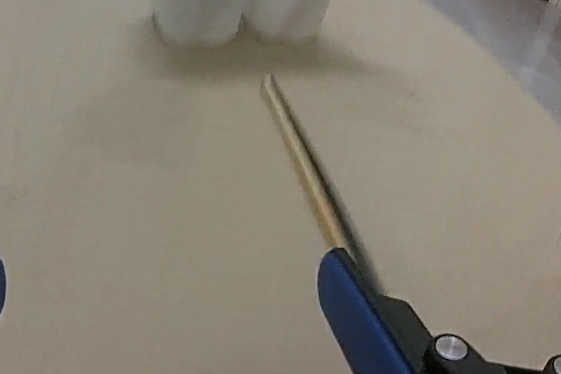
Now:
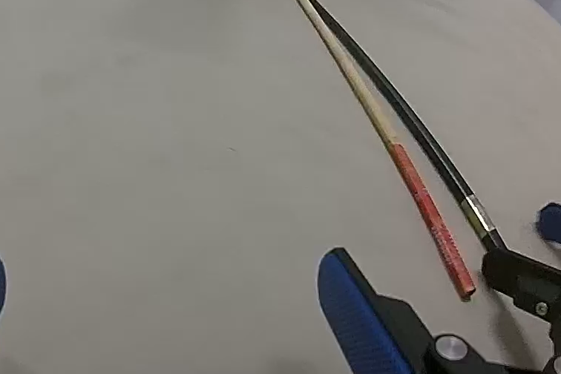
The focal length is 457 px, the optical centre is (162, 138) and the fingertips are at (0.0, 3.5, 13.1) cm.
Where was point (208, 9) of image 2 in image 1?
[173, 114]
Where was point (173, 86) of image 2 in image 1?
[135, 205]
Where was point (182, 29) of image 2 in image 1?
[147, 136]
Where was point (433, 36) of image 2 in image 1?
[403, 130]
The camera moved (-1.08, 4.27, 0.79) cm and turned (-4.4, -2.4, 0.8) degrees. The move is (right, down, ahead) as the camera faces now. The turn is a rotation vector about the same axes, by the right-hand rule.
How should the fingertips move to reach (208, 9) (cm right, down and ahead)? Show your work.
Same point in image 1: (173, 114)
Lens distortion: small
Corrected for the turn = (173, 114) rotated by (4.4, 2.4, -0.8) degrees = (192, 78)
Disparity in y = 78 - 9 = 69 px
Pixels from centre = 78 - 138 = -60 px
Depth = (focal length · move down - pixels from centre · move ahead) / disparity = (457 · 4.27 - (-60) · 0.79) / 69 = (1951.39 - (-47.4)) / 69 = 1998.79 / 69 = 29.0 cm
Right of the camera ≈ 3.0 cm
Down from the camera ≈ -8.5 cm
Offset = (right, down, depth) - fingertips = (3.0, -8.5, 29.0) - (0.0, 3.5, 13.1) = (3.0, -12.0, 15.9) cm
Between the fingers? no
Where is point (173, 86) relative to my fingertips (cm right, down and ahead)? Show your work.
Same point in image 1: (135, 205)
Lens distortion: small
Corrected for the turn = (135, 205) rotated by (4.4, 2.4, -0.8) degrees = (155, 170)
Disparity in y = 170 - 86 = 84 px
Pixels from centre = 170 - 138 = 32 px
Depth = (focal length · move down - pixels from centre · move ahead) / disparity = (457 · 4.27 - 32 · 0.79) / 84 = (1951.39 - 25.28) / 84 = 1926.11 / 84 = 22.9 cm
Right of the camera = (x - centre x) · depth / focal length = (173 - 162) · 22.9 / 457 = 0.6 cm
Down from the camera = (y - centre y) · depth / focal length = (86 - 138) · 22.9 / 457 = -2.6 cm
Offset = (right, down, depth) - fingertips = (0.6, -2.6, 22.9) - (0.0, 3.5, 13.1) = (0.6, -6.1, 9.8) cm
Between the fingers? no
